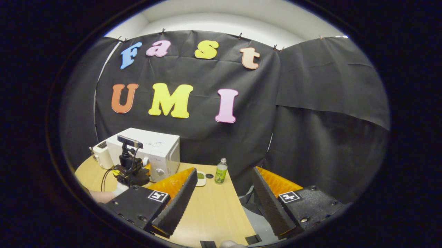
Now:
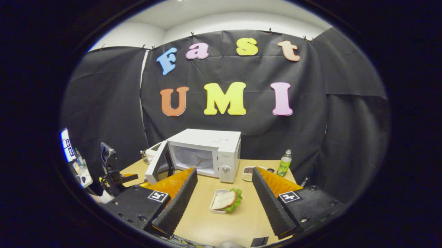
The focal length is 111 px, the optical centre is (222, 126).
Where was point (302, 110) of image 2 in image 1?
[247, 119]
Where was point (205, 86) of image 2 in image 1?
[153, 86]
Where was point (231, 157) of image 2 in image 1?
[162, 161]
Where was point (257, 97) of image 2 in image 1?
[202, 101]
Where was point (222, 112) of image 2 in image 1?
[165, 113]
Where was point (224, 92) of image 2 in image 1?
[170, 93]
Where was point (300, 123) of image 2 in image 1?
[243, 131]
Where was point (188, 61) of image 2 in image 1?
[146, 57]
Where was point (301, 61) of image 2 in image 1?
[258, 70]
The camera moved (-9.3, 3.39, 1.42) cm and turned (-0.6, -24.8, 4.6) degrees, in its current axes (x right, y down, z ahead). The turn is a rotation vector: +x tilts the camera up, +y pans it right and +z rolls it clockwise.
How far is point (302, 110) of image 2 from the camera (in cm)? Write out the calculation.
Same point in image 1: (247, 119)
Lens distortion: too large to triangulate
Depth ≈ 73.2 cm
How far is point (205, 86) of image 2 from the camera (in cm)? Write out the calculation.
Same point in image 1: (153, 86)
Lens distortion: too large to triangulate
Depth ≈ 90.3 cm
